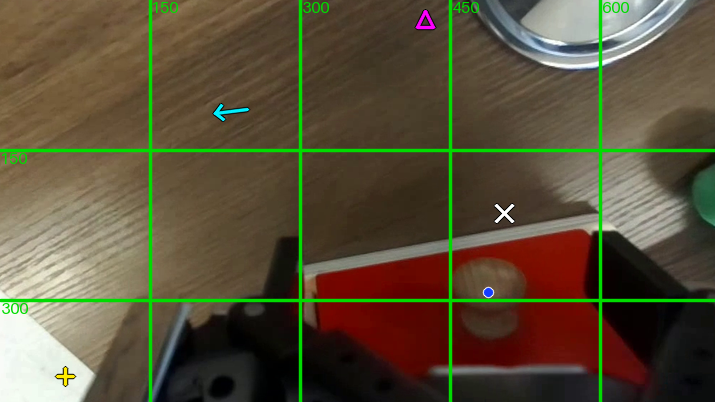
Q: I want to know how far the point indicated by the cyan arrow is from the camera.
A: 7.5 in
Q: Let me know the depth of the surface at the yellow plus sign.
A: 9.6 in
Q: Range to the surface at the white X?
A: 8.9 in
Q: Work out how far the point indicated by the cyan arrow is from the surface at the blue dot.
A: 4.5 in
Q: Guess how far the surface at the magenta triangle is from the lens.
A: 7.2 in
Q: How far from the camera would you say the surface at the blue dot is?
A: 7.0 in
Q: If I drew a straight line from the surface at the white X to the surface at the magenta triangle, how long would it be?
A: 3.5 in
